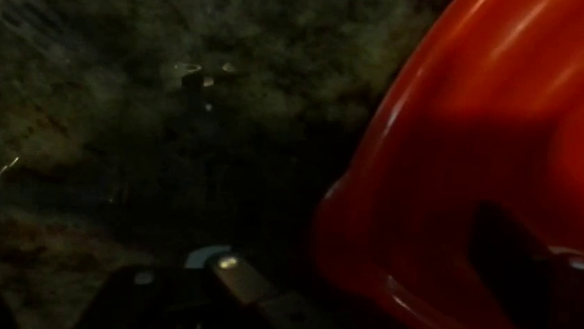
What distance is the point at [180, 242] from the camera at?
It's 0.178 m away.

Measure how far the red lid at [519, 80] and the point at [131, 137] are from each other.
About 0.119 m, straight-line.

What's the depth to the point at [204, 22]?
Its depth is about 0.148 m.

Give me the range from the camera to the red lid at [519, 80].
The depth is 0.156 m.

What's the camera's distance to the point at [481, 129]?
Somewhere near 0.160 m.

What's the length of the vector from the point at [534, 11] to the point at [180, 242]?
That's roughly 0.131 m.

